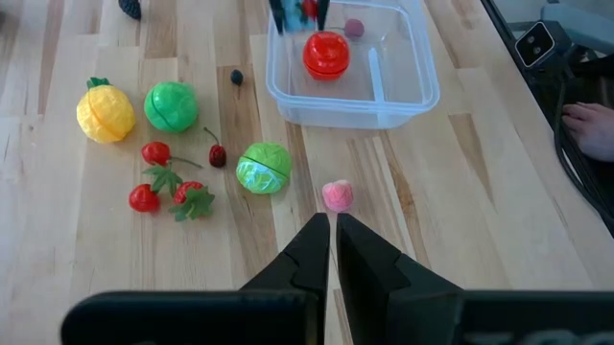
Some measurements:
How far from the camera would you say the yellow fruit at column 106, row 111 is? Report lengths in centimetres.
Answer:
It's about 28.9 cm away.
Move the jaws to point at the yellow fruit at column 106, row 111: how far each way? Report lengths in centimetres.
Answer:
20.2 cm to the left and 1.3 cm up, then it's aligned.
How much do the fingers need to go left or right to get in line with the plain green ball at column 171, row 104? Report lengths in centimetres.
Answer:
About 14.5 cm to the left.
From the end effector's own viewpoint, up or down to point at the plain green ball at column 171, row 104?
Answer:
It's up.
Is the plain green ball at column 171, row 104 beyond where the jaws end up after a 30 cm advance along their pointing direction? True or false?
Answer:
false
How far ahead of your fingertips is the round red fruit at column 144, row 200, counting only the way the gripper faces? Report lengths in centimetres.
Answer:
Approximately 16.2 cm.
Sideways adjustment for the round red fruit at column 144, row 200? Report lengths in centimetres.
Answer:
About 16.2 cm to the left.
